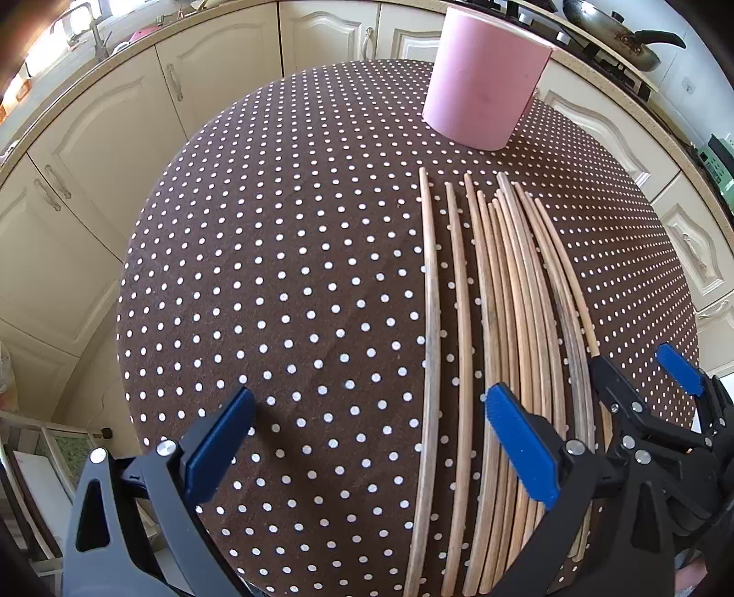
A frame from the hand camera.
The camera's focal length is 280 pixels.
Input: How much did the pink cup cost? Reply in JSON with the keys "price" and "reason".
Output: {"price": null, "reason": "The photo doesn't show what the cup cost."}
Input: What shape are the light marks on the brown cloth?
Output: Small round dots
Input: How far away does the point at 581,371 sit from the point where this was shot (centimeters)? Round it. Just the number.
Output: 13
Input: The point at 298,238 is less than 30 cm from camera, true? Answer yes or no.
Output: yes
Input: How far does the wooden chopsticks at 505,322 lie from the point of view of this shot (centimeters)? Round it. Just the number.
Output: 14
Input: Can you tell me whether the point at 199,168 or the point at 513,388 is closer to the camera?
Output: point at 513,388
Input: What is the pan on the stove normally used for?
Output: Cooking or frying food
